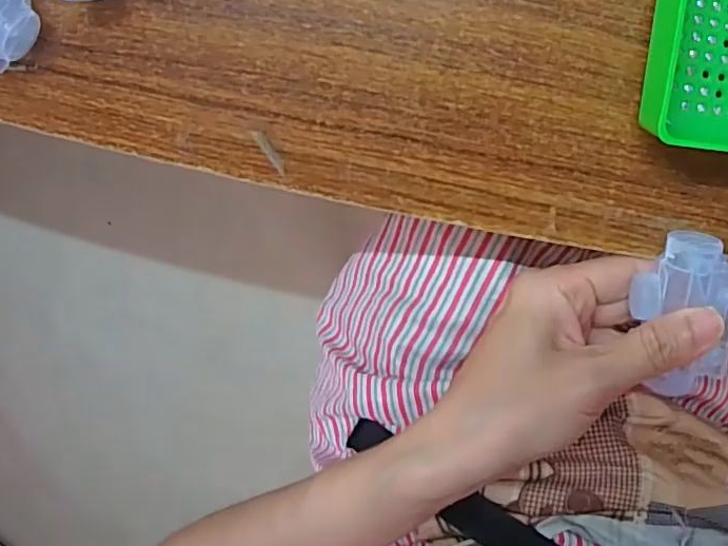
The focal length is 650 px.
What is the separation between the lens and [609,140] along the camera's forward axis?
244 mm

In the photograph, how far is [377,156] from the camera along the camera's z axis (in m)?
0.257

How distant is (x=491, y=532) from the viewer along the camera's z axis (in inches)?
13.36

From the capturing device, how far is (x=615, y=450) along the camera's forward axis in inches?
13.56

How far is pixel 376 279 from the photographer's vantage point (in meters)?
0.386

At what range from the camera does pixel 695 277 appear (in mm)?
231

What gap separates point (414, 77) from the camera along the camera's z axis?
0.246 meters

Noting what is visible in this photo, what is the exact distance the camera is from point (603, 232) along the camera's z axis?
25.5cm
